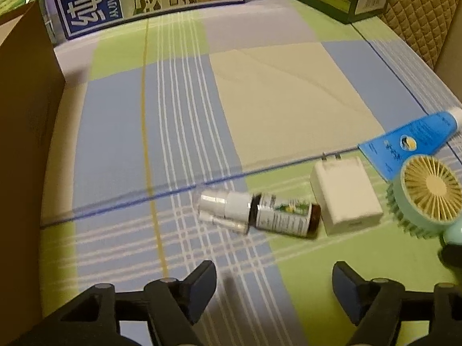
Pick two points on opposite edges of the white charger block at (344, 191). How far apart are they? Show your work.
Physical size ≈ 5.6 cm
Opposite edges: (334, 159), (357, 229)
Size in the image = sqrt((357 - 334)^2 + (229 - 159)^2) = 74 px
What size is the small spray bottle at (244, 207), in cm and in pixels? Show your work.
Physical size ≈ 8.4 cm
Opposite edges: (199, 200), (319, 221)
Size in the image = sqrt((319 - 199)^2 + (221 - 200)^2) = 122 px
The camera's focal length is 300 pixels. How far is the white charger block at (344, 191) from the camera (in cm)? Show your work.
Distance from the camera = focal length * physical size / size in the image = 300 * 5.6 / 74 = 22.7 cm
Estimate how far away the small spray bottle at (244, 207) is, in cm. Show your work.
Distance from the camera = focal length * physical size / size in the image = 300 * 8.4 / 122 = 20.7 cm
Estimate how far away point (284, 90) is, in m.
0.29
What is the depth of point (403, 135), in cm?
27.3
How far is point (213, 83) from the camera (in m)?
0.29
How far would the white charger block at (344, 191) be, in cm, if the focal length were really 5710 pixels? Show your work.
Distance from the camera = focal length * physical size / size in the image = 5710 * 5.6 / 74 = 432.1 cm
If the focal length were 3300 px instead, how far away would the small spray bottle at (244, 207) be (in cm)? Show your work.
Distance from the camera = focal length * physical size / size in the image = 3300 * 8.4 / 122 = 227.2 cm
